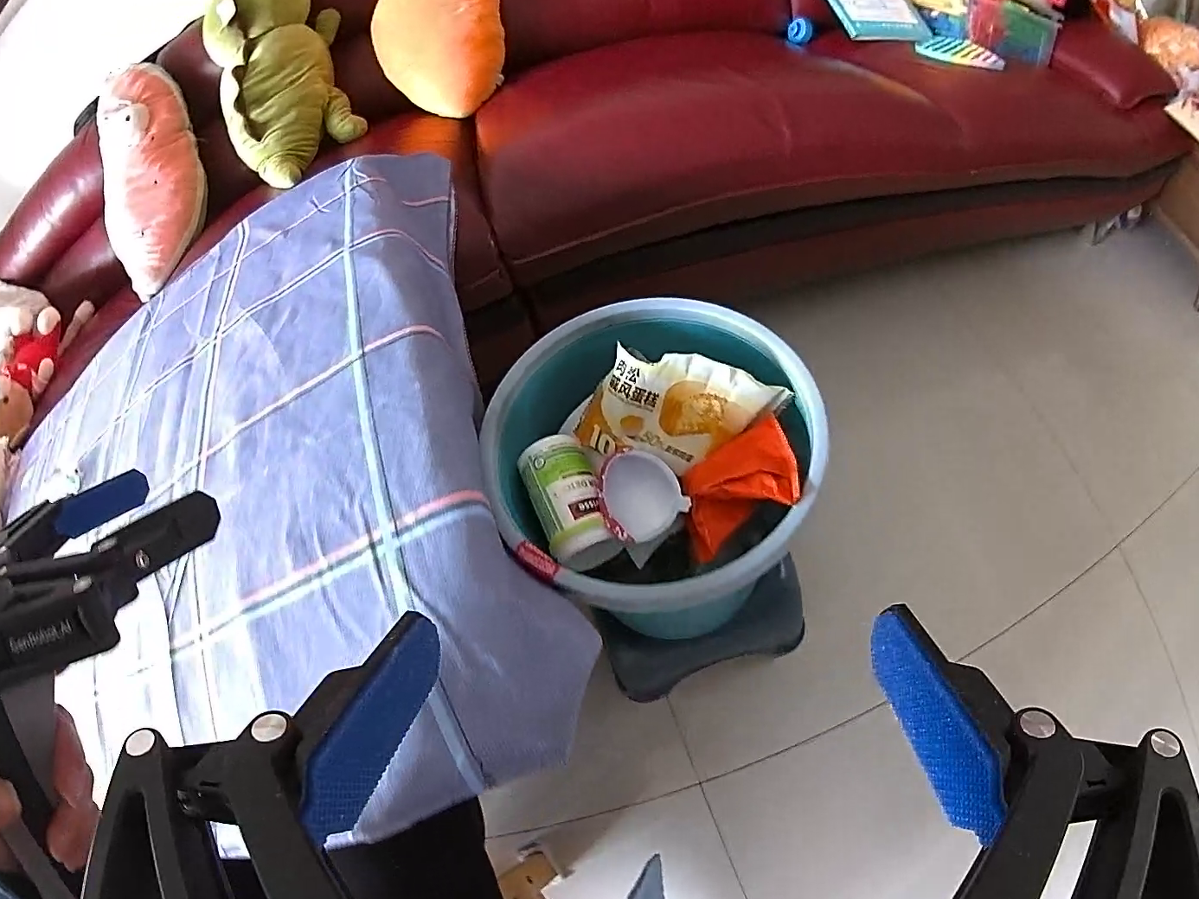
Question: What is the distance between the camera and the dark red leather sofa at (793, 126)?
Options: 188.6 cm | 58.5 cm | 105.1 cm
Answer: 58.5 cm

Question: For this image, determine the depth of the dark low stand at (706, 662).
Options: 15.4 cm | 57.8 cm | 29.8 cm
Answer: 57.8 cm

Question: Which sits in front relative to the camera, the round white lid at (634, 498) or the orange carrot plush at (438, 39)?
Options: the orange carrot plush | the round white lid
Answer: the round white lid

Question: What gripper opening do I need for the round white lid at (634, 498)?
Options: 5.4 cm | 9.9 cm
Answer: 5.4 cm

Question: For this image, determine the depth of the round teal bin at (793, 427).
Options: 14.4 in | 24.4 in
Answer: 14.4 in

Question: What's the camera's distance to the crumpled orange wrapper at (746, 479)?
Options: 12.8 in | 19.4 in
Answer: 12.8 in

